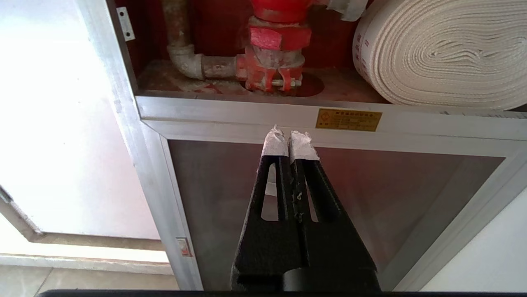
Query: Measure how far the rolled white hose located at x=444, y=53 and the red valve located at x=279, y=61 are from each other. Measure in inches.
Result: roughly 8.9 inches
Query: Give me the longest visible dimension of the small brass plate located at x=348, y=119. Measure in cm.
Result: I make the small brass plate located at x=348, y=119 about 9.0 centimeters.
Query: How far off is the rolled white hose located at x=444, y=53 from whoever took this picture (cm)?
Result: Somewhere near 36.6 centimeters.
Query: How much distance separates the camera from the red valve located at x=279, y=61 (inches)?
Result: Roughly 15.3 inches.
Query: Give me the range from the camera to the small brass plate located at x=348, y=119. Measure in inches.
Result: The depth is 15.3 inches.
